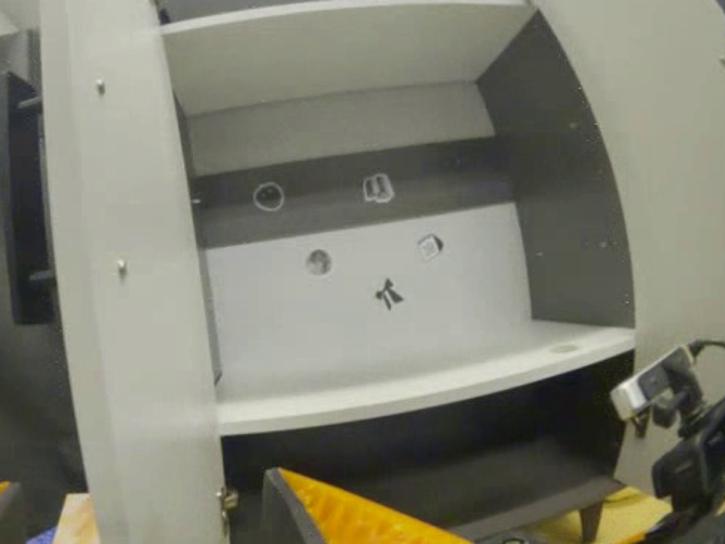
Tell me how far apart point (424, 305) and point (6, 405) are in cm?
84.4

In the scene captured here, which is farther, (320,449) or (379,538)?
(320,449)

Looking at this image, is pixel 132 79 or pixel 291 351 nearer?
pixel 132 79

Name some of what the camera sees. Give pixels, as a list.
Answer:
- cabled stand [679,433]

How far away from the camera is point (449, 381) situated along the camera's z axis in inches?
17.44

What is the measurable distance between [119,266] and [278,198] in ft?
1.535

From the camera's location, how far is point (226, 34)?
46.3 cm

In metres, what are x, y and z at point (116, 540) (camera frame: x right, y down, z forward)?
(-0.083, 0.128, 0.148)

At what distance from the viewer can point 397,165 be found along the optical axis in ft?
2.252

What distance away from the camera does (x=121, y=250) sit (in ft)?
0.618

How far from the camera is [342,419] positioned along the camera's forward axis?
1.246 feet

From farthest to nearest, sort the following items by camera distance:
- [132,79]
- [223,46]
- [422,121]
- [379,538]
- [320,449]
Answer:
[422,121] > [320,449] > [223,46] > [132,79] > [379,538]

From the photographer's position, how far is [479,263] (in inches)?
28.92

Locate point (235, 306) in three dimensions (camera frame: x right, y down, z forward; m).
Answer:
(-0.170, 0.054, 0.625)

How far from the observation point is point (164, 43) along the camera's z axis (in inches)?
17.37

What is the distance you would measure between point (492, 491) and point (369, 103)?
0.643 metres

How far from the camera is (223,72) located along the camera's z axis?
537 mm

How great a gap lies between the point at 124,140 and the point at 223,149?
1.384ft
